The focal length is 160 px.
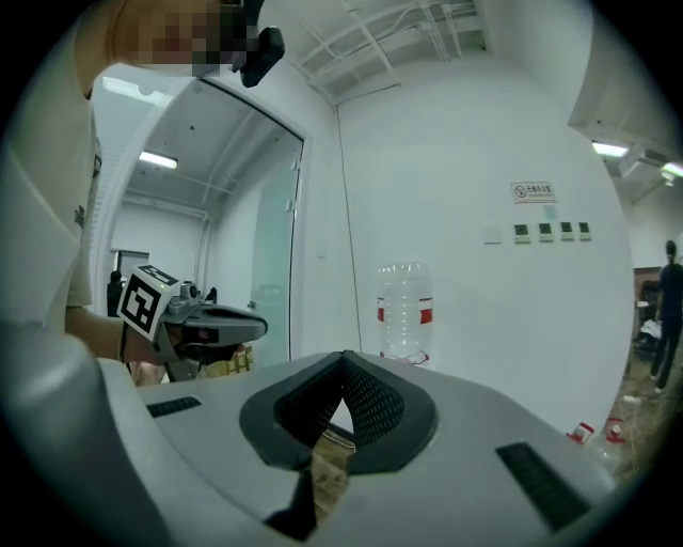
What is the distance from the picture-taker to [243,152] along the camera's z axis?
2047 mm

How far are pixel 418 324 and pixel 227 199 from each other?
13.644 ft

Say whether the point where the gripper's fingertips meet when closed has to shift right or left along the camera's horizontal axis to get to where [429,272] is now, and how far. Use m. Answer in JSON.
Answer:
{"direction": "right", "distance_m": 0.369}

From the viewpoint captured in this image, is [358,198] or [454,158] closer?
[454,158]

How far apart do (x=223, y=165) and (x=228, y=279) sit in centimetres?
209.7

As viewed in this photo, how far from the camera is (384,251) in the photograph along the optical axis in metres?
0.916

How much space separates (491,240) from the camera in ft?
1.969

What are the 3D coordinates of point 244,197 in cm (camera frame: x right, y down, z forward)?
(-165.5, -128.8, 234.1)

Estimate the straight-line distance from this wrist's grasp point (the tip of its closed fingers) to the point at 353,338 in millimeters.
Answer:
953

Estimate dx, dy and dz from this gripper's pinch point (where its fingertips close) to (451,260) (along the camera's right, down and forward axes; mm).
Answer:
(547, -118, 604)

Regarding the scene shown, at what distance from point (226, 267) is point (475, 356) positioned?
3379 millimetres

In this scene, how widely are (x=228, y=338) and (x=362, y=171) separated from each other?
1220mm

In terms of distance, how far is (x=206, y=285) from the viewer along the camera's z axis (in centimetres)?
317.5

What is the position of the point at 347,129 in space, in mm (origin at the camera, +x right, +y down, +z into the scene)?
(40, -1269, 1152)

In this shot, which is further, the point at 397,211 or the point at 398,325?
the point at 397,211

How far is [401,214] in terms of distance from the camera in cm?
87.1

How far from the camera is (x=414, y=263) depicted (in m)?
0.616

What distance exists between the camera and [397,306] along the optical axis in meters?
0.625

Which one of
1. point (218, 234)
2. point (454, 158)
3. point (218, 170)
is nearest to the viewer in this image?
point (454, 158)

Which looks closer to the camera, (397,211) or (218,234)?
(397,211)

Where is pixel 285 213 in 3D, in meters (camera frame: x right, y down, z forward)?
(-0.401, -0.420, 1.056)

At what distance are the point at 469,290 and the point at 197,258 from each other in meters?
4.683

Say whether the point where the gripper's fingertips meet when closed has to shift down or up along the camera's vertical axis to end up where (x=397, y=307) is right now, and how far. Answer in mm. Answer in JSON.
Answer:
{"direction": "down", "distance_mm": 84}

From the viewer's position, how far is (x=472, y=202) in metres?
0.653

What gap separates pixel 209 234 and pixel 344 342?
4.185m

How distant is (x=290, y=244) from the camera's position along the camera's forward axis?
37.51 inches

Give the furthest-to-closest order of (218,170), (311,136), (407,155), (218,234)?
(218,234), (218,170), (311,136), (407,155)
